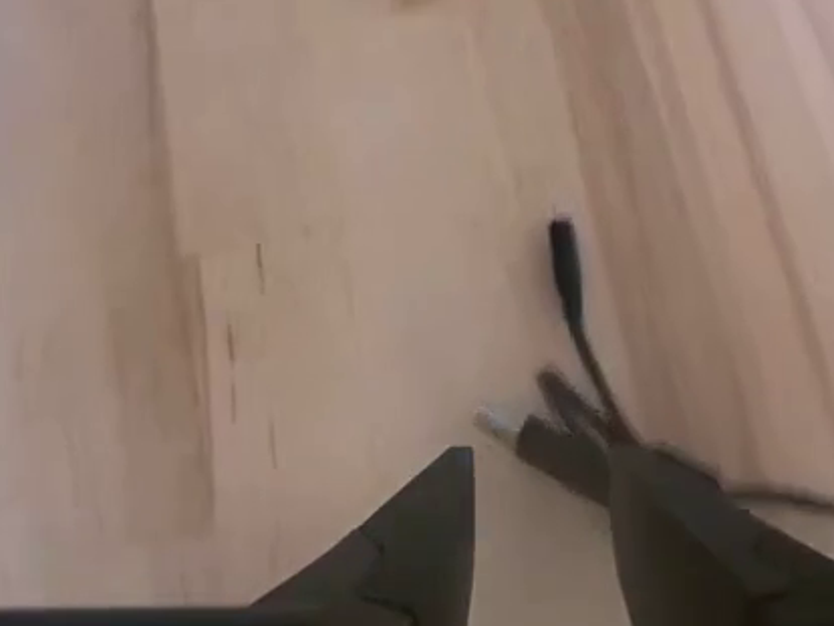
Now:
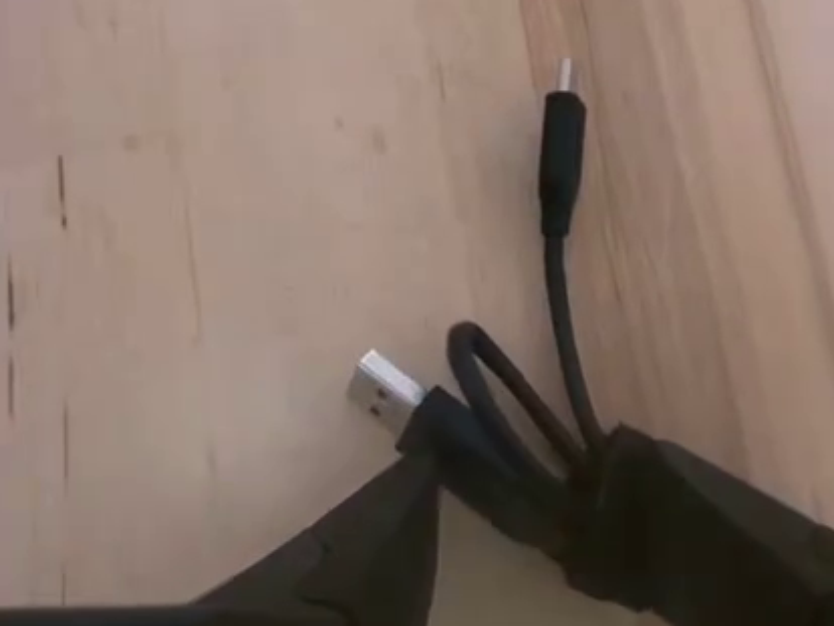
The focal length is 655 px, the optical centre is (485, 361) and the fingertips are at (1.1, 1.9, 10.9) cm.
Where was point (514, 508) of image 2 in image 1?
[588, 477]
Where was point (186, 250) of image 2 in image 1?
[348, 308]
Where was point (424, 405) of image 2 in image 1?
[524, 430]
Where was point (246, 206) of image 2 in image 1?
[389, 278]
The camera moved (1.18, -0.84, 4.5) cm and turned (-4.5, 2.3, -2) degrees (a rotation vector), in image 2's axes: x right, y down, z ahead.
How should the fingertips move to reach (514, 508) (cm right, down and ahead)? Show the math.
In image 1: (588, 477)
Lens distortion: small
Without the rotation = (588, 477) rotated by (4.5, -2.3, 2) degrees = (557, 427)
Disparity in y = 427 - 508 = -81 px
Pixels from centre = 427 - 361 = 66 px
Depth = (focal length · move down - pixels from centre · move ahead) / disparity = (655 · (-0.84) - 66 · 4.5) / (-81) = (-550.2 - 297) / (-81) = -847.2 / (-81) = 10.5 cm
Right of the camera = (x - centre x) · depth / focal length = (514 - 485) · 10.5 / 655 = 0.5 cm
Down from the camera = (y - centre y) · depth / focal length = (508 - 361) · 10.5 / 655 = 2.4 cm
From the fingertips = (right, down, depth) - fingertips = (0.5, 2.4, 10.5) - (1.1, 1.9, 10.9) = (-0.6, 0.5, -0.4) cm
Would the fingertips close on that exact spot? yes
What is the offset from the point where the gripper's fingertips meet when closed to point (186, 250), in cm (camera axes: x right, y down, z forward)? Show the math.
In image 1: (348, 308)
Lens distortion: small
Without the rotation = (348, 308) rotated by (4.5, -2.3, 2) degrees = (322, 250)
Disparity in x = 322 - 186 = 136 px
Pixels from centre = 322 - 485 = -163 px
Depth = (focal length · move right - pixels from centre · move ahead) / disparity = (655 · 1.18 - (-163) · 4.5) / 136 = (772.9 - (-733.5)) / 136 = 1506.4 / 136 = 11.1 cm
Right of the camera = (x - centre x) · depth / focal length = (186 - 485) · 11.1 / 655 = -5.1 cm
Down from the camera = (y - centre y) · depth / focal length = (250 - 361) · 11.1 / 655 = -1.9 cm
From the fingertips = (right, down, depth) - fingertips = (-5.1, -1.9, 11.1) - (1.1, 1.9, 10.9) = (-6.2, -3.8, 0.2) cm
Would the fingertips close on that exact spot? no
